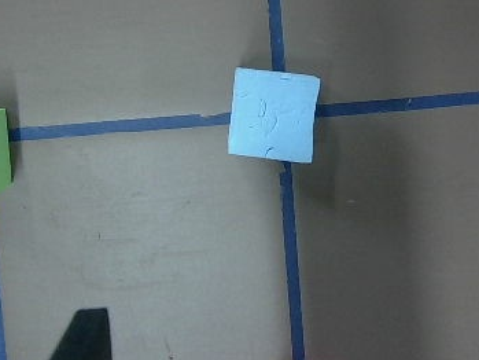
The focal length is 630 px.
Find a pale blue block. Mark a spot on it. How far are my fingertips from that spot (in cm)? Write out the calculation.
Where the fingertips would meet: pixel (299, 318), depth ~ 16.0 cm
Pale blue block: pixel (272, 102), depth ~ 45.6 cm
Forward = object depth - fingertip depth = 45.6 - 16.0 = 29.6 cm
Right of the fingertips ~ 0.2 cm
Down from the fingertips ~ -4.7 cm
Distance = sqrt(forward**2 + right**2 + down**2) = sqrt(29.6**2 + 0.2**2 + (-4.7)**2) = 30.0 cm
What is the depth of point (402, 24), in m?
0.509
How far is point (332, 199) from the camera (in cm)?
52.0
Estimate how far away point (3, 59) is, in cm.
51.3
